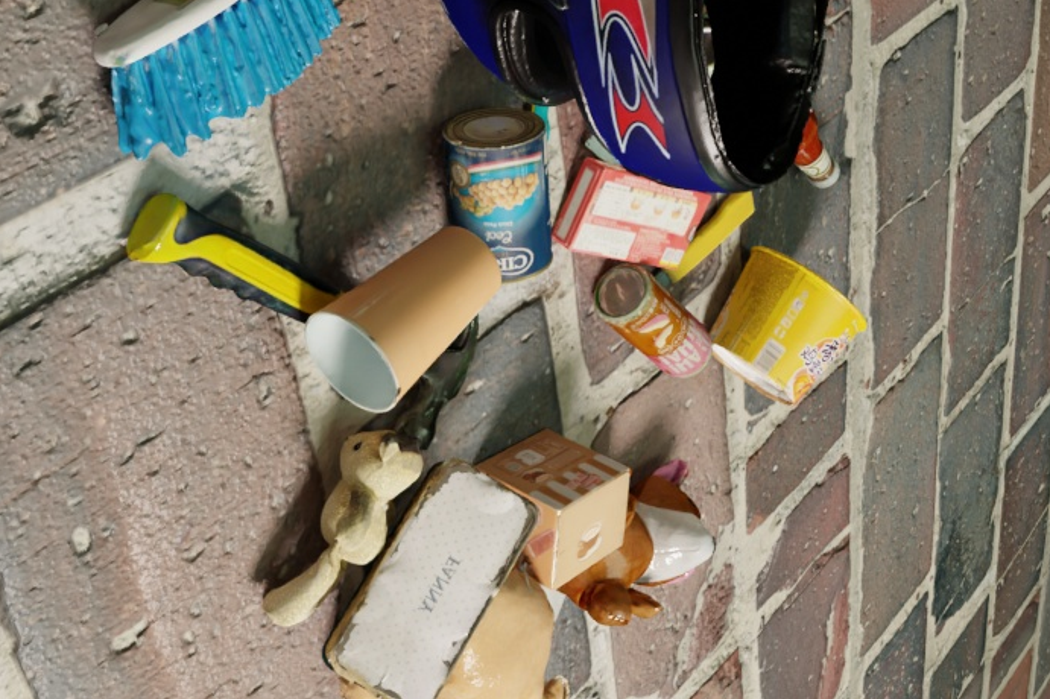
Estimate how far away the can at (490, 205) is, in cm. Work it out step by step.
Edges: (495, 108), (505, 281)
True span parallel to the image plane: about 12.6 cm
Span in pixels = sqrt((505 - 495)^2 + (281 - 108)^2) = 173 px
Focal length: about 1390 px
Distance from the camera = focal length * true span / span in pixels = 1390 * 12.6 / 173 = 101.2 cm
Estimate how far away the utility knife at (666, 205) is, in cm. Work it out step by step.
Edges: (585, 141), (695, 208)
True span parallel to the image plane: about 11.2 cm
Span in pixels = sqrt((695 - 585)^2 + (208 - 141)^2) = 129 px
Distance from the camera = focal length * true span / span in pixels = 1390 * 11.2 / 129 = 120.7 cm
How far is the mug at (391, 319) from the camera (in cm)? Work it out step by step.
Edges: (325, 378), (498, 264)
True span parallel to the image plane: about 13.7 cm
Span in pixels = sqrt((498 - 325)^2 + (378 - 264)^2) = 207 px
Distance from the camera = focal length * true span / span in pixels = 1390 * 13.7 / 207 = 92.0 cm
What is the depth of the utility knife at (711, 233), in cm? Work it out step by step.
Edges: (661, 283), (752, 192)
True span parallel to the image plane: about 12.2 cm
Span in pixels = sqrt((752 - 661)^2 + (283 - 192)^2) = 129 px
Distance from the camera = focal length * true span / span in pixels = 1390 * 12.2 / 129 = 131.5 cm
